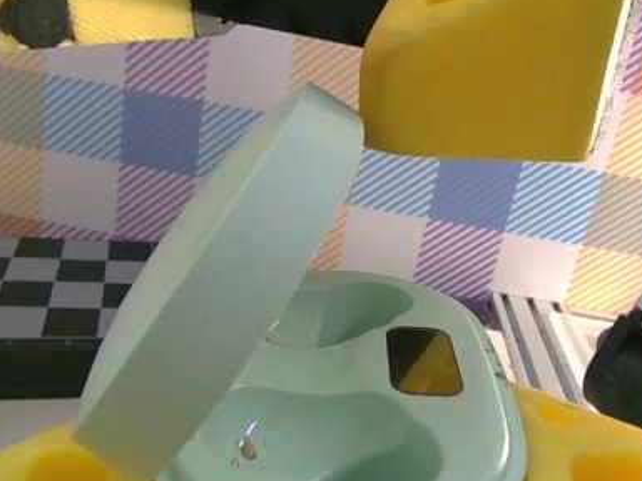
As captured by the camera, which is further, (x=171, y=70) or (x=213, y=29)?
(x=171, y=70)

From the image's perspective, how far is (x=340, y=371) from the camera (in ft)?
0.253

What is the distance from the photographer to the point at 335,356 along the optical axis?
80 mm

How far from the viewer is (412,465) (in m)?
0.067

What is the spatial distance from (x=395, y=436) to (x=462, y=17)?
46 mm

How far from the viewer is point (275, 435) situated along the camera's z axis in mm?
71

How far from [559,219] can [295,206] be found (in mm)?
711

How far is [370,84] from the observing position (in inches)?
2.90

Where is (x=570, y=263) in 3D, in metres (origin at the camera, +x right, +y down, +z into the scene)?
(0.283, 0.025, 0.741)

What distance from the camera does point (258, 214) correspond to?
6.2 centimetres

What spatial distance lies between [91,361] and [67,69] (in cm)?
35.7

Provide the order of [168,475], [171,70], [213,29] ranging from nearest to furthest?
1. [168,475]
2. [213,29]
3. [171,70]

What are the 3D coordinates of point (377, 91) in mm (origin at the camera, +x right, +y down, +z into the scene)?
(6, -17, 74)

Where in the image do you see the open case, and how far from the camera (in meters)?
[363,445], 0.070 meters

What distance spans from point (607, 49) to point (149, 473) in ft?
0.228

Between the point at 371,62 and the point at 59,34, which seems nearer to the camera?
the point at 371,62

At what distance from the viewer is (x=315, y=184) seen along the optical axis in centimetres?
6.4

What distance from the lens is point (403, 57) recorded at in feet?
0.234
